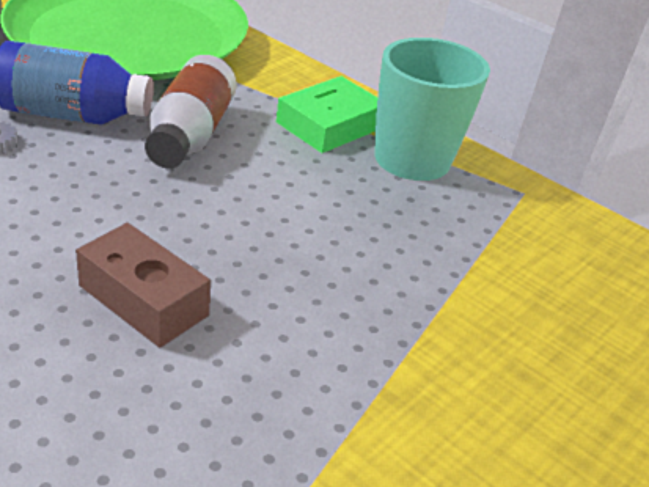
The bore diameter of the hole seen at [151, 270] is 0.8in.
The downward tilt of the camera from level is 38 degrees.
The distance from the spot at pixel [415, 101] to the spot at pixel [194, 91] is 6.3in.
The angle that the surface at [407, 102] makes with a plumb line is 4 degrees.
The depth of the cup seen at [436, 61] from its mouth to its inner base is 3.1in.
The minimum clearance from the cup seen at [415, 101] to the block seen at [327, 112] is 0.5in.
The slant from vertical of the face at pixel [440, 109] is 4 degrees.
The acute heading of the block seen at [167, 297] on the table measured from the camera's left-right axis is 39 degrees.
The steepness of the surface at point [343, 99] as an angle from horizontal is 1 degree.
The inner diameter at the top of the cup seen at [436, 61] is 2.7in.
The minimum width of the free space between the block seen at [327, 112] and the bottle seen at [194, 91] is 1.4in.
